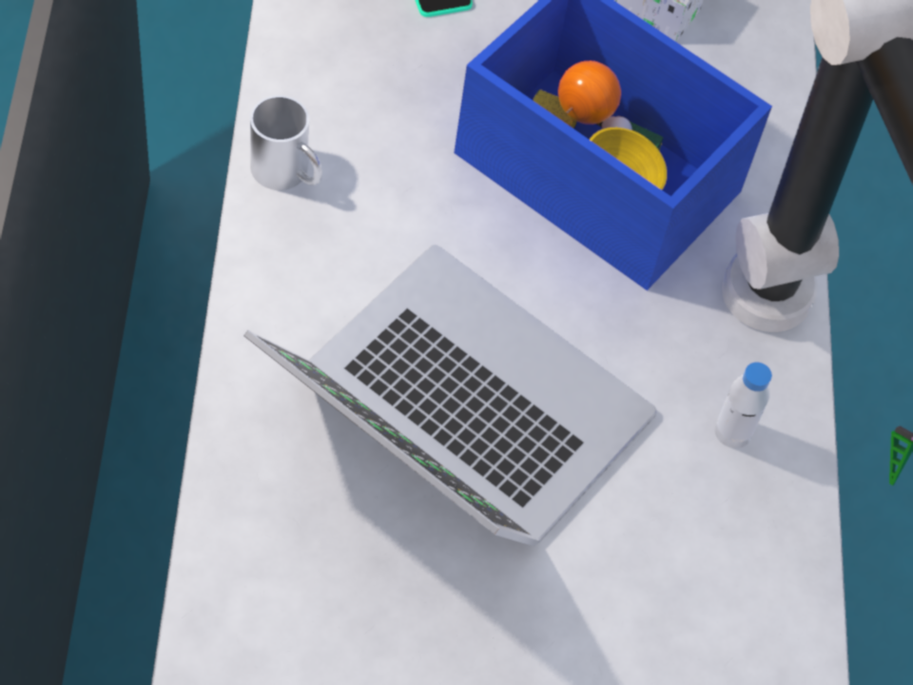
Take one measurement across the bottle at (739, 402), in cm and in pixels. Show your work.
Real size ≈ 4.3 cm
Endpoints: (726, 396), (762, 412)
Size in the image = √((762 − 726)² + (412 − 396)²) = 39 px
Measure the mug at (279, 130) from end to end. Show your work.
Real size ≈ 11.4 cm
Endpoints: (274, 95), (289, 188)
Size in the image = √((289 − 274)² + (188 − 95)²) = 94 px
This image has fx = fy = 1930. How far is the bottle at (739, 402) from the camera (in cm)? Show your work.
Depth = focal length × real size ÷ size in the image = 1930 × 4.3 ÷ 39 = 212.8 cm
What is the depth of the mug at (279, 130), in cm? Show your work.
Depth = focal length × real size ÷ size in the image = 1930 × 11.4 ÷ 94 = 234.1 cm
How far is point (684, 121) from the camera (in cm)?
236.3
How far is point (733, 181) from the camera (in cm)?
232.9
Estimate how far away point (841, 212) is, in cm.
327.7
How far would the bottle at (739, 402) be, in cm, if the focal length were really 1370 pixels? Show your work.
Depth = focal length × real size ÷ size in the image = 1370 × 4.3 ÷ 39 = 151.1 cm
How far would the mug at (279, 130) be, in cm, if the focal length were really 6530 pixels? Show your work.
Depth = focal length × real size ÷ size in the image = 6530 × 11.4 ÷ 94 = 791.9 cm
